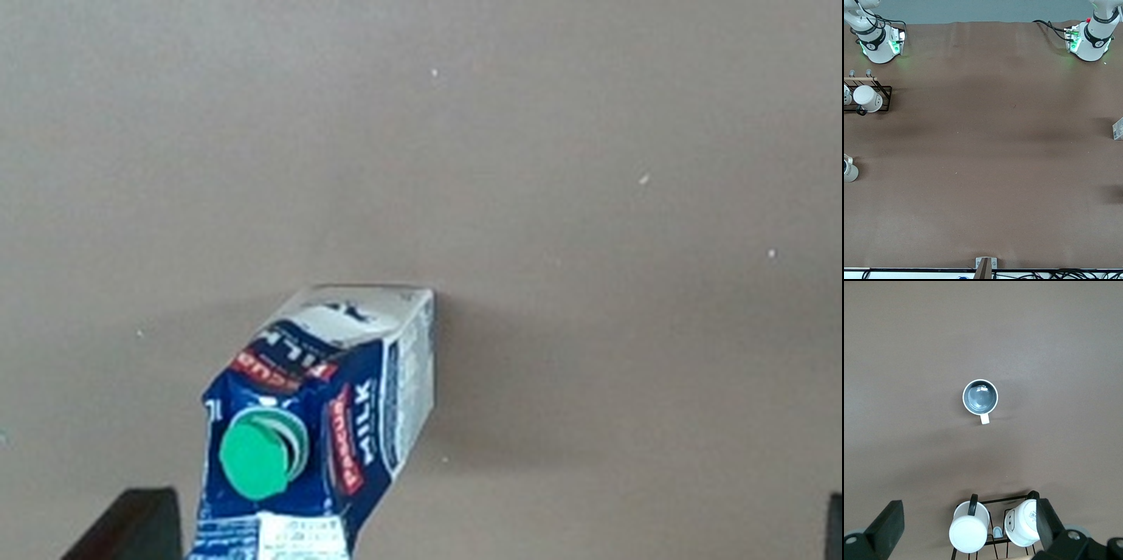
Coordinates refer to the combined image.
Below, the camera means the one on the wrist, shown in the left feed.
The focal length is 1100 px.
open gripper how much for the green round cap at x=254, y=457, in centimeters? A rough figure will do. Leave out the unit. 3
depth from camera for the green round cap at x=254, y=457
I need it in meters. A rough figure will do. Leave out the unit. 0.43
